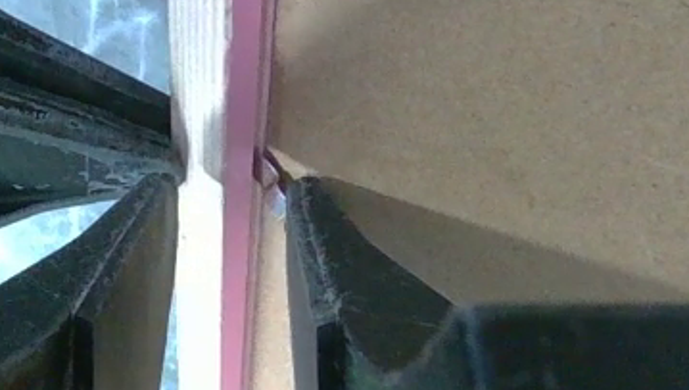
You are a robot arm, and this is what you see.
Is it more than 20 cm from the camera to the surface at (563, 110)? No
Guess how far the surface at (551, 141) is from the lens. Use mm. 111
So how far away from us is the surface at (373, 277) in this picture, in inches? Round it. 4
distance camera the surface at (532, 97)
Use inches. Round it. 4
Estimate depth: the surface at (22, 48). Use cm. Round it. 14
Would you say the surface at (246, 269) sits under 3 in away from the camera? No
